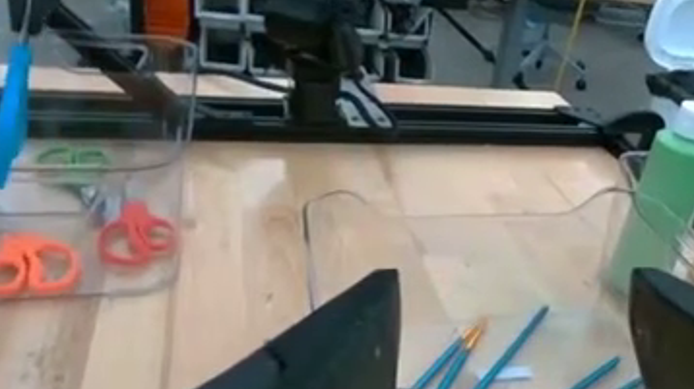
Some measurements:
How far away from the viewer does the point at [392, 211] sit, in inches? 23.0 inches.
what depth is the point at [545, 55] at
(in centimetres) 341.2 centimetres.
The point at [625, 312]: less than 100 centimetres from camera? Yes.
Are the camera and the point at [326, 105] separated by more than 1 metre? No.
